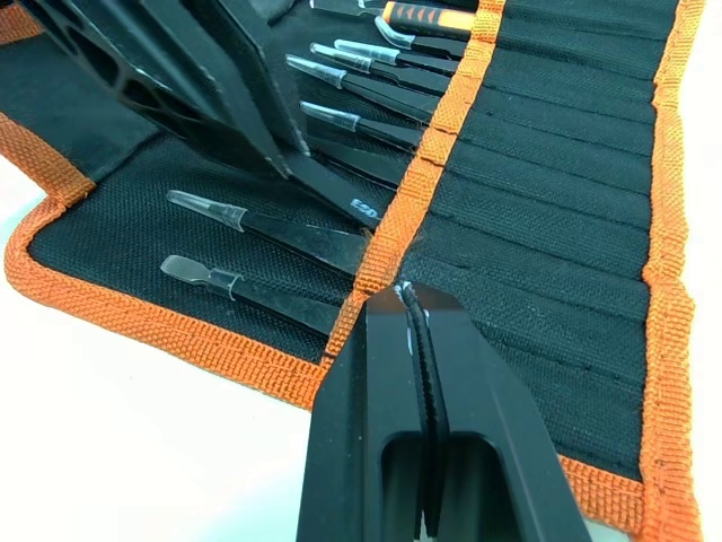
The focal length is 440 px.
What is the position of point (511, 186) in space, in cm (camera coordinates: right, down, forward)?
(4.3, -2.3, 12.6)

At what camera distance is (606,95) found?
0.502 feet

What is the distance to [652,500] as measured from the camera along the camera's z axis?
80 millimetres

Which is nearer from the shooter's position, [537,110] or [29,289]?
[29,289]

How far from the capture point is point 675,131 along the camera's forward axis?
13.7 cm

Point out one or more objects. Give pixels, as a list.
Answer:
- orange band (388,243)

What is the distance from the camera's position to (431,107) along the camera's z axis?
14.5 cm

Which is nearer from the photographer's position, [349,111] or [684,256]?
[684,256]

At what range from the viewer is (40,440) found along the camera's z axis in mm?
98

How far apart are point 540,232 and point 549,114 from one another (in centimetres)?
5.3

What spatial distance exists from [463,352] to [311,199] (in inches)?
2.73

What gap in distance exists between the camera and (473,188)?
12.6 cm

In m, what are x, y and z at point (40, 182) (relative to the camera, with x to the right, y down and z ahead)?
(-0.092, -0.024, 0.123)

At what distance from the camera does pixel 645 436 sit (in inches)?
3.43

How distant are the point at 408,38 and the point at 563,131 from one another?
6.8cm

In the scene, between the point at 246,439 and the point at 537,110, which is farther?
the point at 537,110

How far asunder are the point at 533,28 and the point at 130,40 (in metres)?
0.144

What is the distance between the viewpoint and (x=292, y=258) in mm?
114
